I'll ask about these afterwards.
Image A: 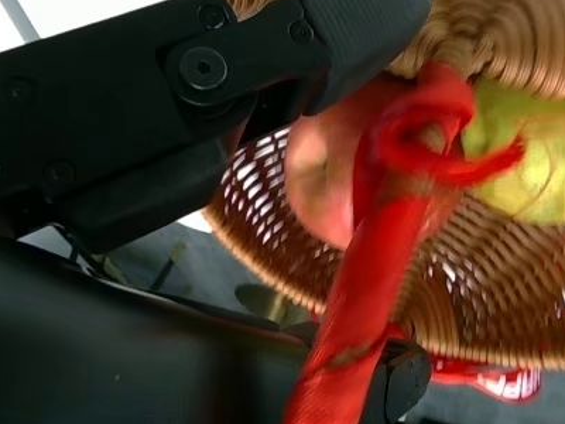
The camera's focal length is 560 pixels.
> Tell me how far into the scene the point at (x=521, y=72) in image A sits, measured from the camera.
0.135 m
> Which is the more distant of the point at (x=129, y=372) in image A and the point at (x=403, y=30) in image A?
the point at (x=403, y=30) in image A
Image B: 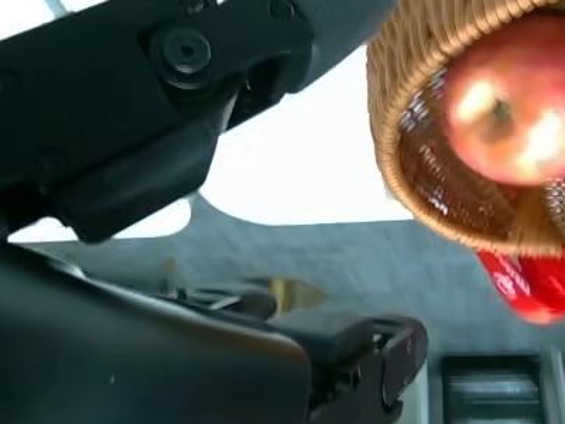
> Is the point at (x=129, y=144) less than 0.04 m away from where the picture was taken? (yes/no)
no
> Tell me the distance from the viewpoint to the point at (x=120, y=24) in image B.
0.081 m
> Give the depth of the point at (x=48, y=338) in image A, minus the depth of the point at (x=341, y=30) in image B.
-0.023 m
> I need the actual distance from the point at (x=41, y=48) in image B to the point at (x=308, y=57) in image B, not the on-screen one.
0.040 m
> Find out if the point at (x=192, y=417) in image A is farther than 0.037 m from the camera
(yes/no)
yes
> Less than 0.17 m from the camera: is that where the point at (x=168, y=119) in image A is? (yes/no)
yes
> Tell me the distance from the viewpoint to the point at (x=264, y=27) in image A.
0.087 m
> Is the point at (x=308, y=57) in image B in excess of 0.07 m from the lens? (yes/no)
yes
